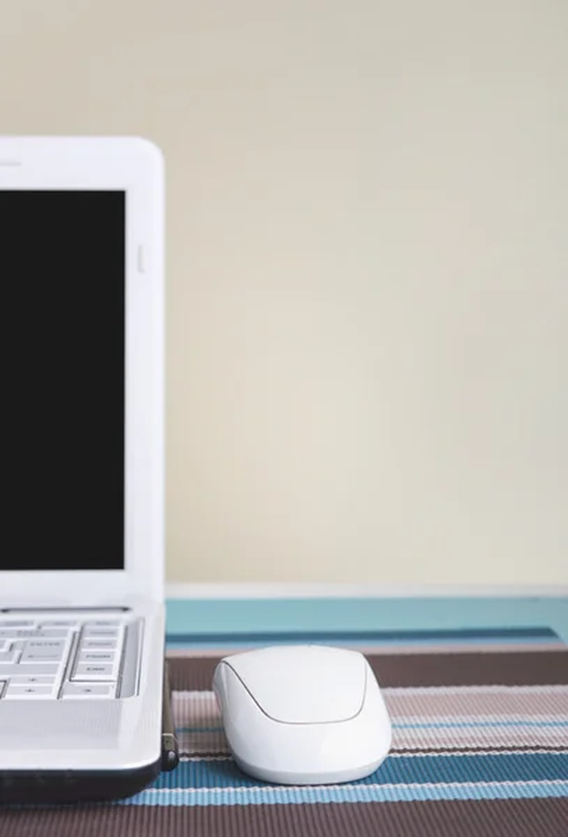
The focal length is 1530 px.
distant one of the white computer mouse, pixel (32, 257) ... pixel (32, 257)
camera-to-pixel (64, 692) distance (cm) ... 54
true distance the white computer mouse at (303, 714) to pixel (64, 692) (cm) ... 9
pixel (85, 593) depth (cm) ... 64
